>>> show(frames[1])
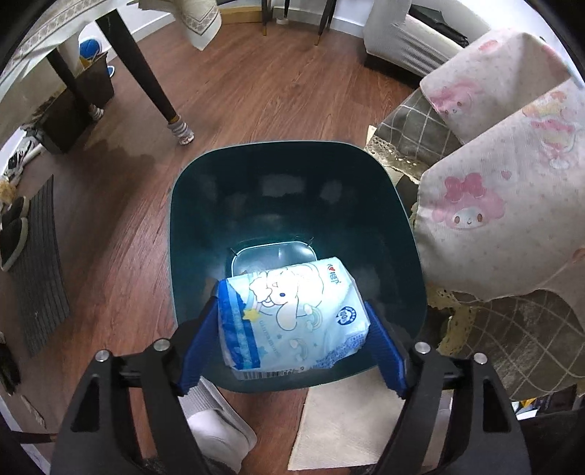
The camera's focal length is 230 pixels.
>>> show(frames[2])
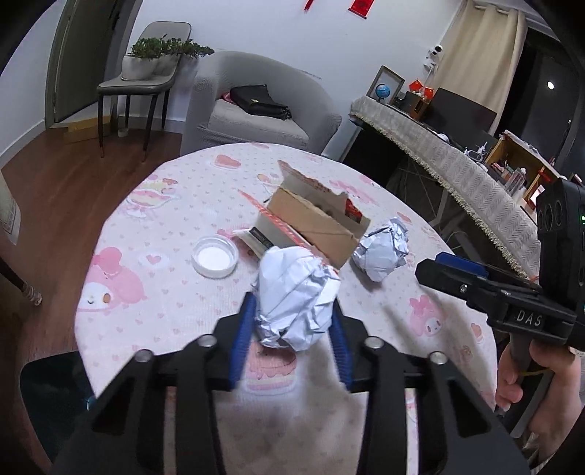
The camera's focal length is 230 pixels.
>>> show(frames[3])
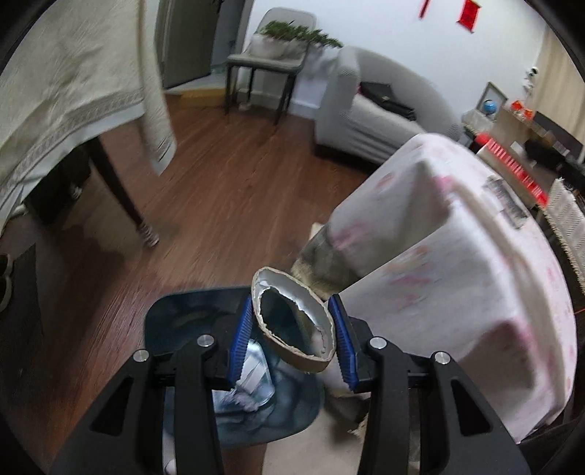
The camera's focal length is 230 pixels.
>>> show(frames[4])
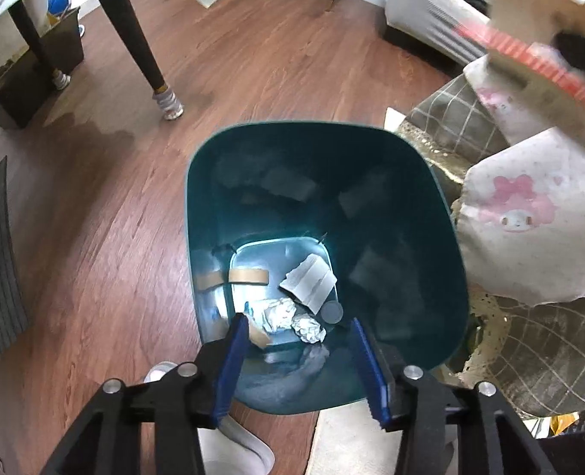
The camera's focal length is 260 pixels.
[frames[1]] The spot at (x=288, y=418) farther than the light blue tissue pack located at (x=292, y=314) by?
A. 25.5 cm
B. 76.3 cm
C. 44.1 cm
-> A. 25.5 cm
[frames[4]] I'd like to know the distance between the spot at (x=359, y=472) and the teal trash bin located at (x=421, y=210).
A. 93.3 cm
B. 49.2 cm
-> B. 49.2 cm
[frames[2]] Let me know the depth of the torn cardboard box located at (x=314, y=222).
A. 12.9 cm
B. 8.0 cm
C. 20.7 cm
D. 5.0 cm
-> A. 12.9 cm
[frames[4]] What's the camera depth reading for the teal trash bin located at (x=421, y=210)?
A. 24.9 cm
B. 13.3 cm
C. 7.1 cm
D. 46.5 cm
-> A. 24.9 cm
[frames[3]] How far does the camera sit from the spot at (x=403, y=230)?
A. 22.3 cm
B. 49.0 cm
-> A. 22.3 cm
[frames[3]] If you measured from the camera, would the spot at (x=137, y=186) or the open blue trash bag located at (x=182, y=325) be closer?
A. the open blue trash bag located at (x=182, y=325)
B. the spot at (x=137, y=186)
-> A. the open blue trash bag located at (x=182, y=325)
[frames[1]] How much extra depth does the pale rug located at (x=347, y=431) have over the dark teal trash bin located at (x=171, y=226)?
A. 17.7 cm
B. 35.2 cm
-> A. 17.7 cm
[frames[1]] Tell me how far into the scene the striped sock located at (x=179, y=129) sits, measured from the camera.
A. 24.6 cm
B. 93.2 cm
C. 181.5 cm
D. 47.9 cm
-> D. 47.9 cm
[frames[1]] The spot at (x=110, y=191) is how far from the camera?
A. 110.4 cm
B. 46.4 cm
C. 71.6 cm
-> B. 46.4 cm
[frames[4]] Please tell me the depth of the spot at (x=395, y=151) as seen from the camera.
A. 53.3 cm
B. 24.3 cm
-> B. 24.3 cm
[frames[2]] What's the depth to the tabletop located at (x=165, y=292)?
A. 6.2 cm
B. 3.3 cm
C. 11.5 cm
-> C. 11.5 cm
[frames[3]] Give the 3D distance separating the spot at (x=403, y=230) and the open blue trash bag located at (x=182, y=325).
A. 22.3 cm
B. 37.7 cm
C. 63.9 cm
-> B. 37.7 cm
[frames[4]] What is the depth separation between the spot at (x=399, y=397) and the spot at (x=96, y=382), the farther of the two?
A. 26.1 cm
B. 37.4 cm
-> A. 26.1 cm
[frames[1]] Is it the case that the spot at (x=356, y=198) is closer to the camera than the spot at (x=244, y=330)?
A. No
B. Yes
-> A. No
